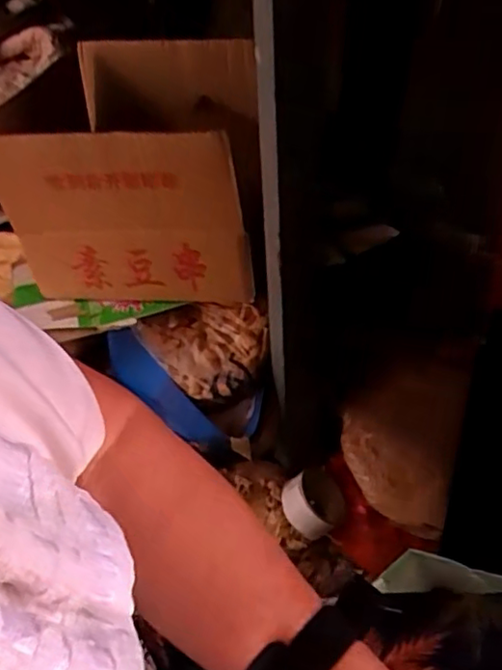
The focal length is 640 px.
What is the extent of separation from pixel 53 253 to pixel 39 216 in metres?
0.051

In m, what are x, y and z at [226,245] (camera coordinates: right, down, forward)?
(-0.028, -0.102, 0.736)

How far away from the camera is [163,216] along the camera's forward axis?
714mm

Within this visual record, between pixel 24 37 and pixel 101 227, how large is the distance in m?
0.560

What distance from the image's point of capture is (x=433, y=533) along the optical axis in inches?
32.20

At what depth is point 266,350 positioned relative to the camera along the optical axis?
81.9 centimetres

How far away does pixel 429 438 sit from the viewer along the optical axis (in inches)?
33.74

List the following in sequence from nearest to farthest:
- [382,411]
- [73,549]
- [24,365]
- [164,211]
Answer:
[73,549] < [24,365] < [164,211] < [382,411]

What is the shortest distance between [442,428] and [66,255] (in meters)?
0.540

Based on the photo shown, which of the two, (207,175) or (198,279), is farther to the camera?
(198,279)

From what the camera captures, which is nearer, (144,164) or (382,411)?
(144,164)

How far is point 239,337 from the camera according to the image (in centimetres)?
81.1

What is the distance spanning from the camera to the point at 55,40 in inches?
42.56

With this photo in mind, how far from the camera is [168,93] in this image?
2.943 ft

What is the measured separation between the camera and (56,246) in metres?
0.777

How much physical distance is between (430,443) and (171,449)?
23.63 inches

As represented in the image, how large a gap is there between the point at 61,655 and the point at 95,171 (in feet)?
1.885

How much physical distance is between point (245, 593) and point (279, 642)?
2.7cm

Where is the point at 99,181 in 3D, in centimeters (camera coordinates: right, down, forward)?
(-16.4, -16.6, 70.1)

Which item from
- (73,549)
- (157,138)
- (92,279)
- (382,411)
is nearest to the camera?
(73,549)

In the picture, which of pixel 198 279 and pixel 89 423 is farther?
pixel 198 279

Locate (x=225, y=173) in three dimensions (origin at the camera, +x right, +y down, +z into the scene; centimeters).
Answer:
(-2.6, -16.6, 66.3)

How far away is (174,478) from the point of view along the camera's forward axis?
1.058 ft
